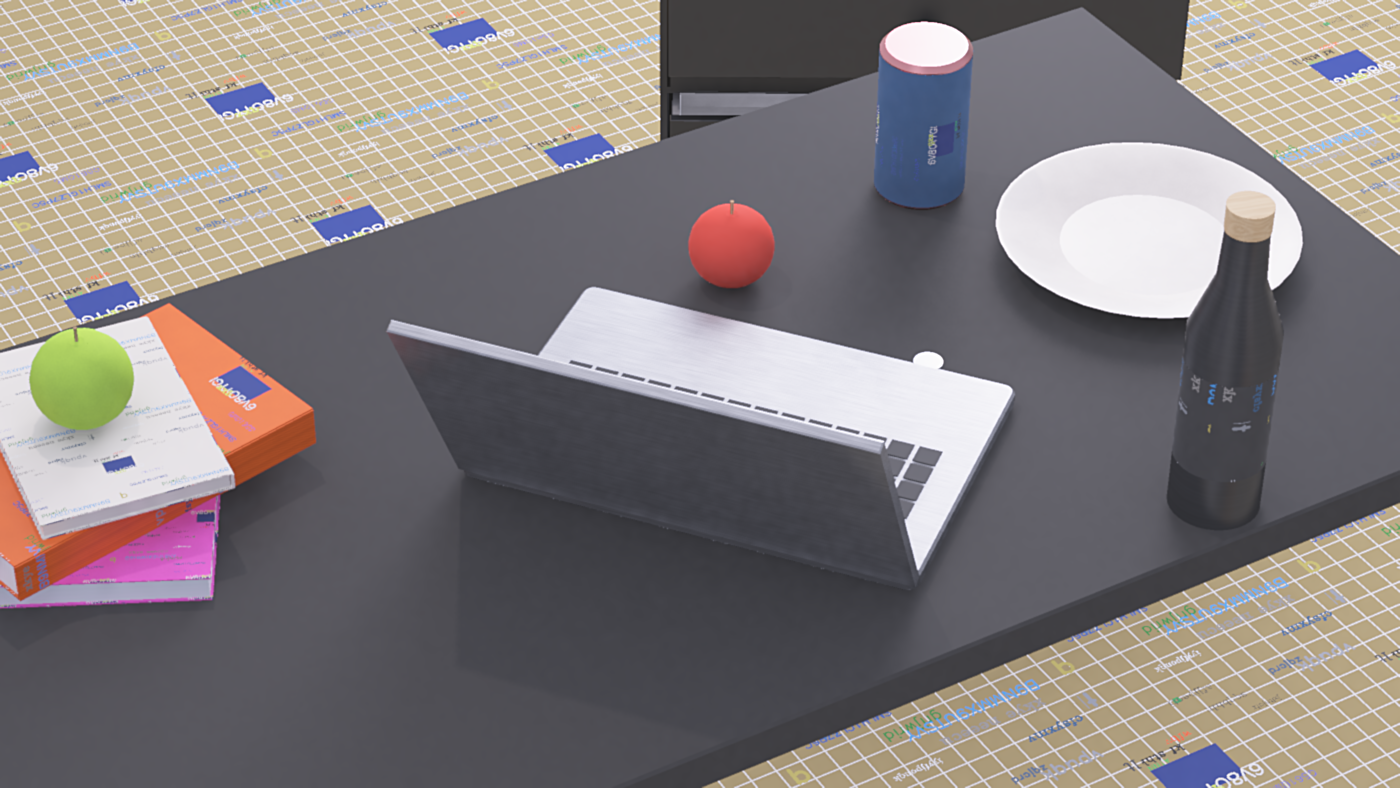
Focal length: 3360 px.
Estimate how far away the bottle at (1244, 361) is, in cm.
204.4
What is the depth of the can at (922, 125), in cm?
242.1
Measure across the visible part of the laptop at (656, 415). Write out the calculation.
True size ≈ 38.5 cm
Endpoints: (398, 354), (968, 490)
Size in the image = √((968 - 398)² + (490 - 354)²) = 586 px
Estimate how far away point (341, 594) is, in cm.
208.6
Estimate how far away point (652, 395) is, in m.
1.955
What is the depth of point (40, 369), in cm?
209.1
